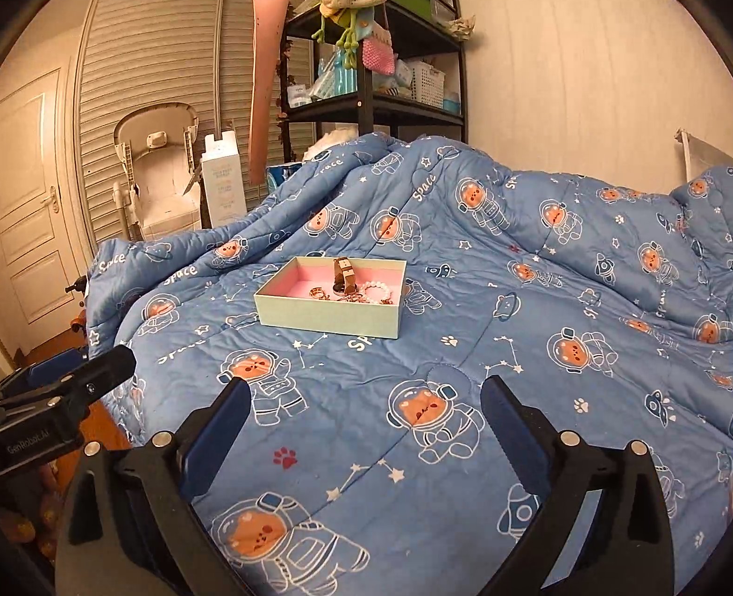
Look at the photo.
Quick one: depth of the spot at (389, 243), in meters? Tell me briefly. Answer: The spot at (389, 243) is at a depth of 0.568 m.
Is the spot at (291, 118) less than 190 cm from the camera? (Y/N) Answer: Y
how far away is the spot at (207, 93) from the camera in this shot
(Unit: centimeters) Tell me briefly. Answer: In camera coordinates, the spot at (207, 93) has a depth of 115.9 cm.
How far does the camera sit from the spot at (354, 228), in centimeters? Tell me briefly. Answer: Seen from the camera, the spot at (354, 228) lies at a depth of 57.3 cm.
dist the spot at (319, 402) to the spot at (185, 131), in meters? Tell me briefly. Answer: As the crow flies, the spot at (319, 402) to the spot at (185, 131) is 1.559 m.
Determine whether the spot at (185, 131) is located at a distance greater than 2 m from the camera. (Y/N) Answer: N
